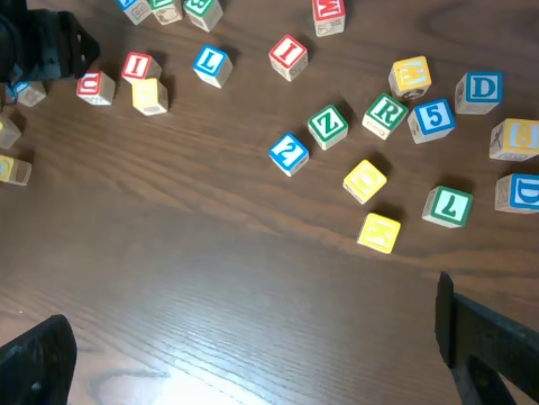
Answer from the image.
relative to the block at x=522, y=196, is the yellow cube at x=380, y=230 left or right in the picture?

left

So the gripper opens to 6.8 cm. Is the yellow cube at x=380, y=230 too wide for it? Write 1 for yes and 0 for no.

0

